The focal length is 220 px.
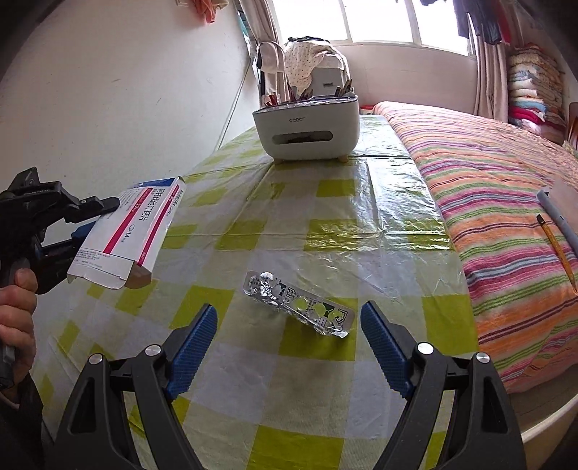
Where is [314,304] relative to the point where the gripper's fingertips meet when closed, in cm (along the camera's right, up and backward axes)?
(1.8, -0.7, -3.2)

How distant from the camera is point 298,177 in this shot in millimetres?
375

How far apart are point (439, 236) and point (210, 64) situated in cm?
122.6

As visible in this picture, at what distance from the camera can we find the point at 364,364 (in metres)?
0.134

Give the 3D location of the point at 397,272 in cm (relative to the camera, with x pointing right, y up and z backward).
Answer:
(10.0, -2.5, -18.8)

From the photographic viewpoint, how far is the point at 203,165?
571 mm

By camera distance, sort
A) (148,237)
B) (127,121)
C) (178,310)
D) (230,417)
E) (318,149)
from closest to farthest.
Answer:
(230,417) → (148,237) → (178,310) → (318,149) → (127,121)

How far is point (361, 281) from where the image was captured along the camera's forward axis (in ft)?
0.625

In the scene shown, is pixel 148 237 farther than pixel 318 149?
No

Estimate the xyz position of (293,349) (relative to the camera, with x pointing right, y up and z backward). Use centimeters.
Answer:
(0.4, -7.8, -15.5)

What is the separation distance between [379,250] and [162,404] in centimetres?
21.7

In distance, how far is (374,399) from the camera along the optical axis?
4.45 inches

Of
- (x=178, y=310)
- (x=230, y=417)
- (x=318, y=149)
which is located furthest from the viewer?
(x=318, y=149)

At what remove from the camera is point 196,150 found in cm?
85.5

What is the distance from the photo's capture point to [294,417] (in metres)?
0.115

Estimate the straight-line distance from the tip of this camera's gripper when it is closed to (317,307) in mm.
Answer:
38

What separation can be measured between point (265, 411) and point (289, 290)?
94mm

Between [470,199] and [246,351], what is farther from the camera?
[470,199]

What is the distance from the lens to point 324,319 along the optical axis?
0.508ft

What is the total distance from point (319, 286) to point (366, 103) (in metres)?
2.567

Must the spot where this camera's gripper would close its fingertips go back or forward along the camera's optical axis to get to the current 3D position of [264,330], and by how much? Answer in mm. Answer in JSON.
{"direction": "forward", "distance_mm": 43}

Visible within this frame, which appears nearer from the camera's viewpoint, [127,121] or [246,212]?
[246,212]

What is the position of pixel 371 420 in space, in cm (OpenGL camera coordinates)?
(5.3, -11.1, -10.2)

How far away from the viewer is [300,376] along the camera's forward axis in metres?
0.137

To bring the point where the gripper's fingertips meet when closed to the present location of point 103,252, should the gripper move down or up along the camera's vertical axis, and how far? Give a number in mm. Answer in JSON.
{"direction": "up", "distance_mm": 31}

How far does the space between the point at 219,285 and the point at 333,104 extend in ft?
1.073

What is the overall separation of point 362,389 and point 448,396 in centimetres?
6.6
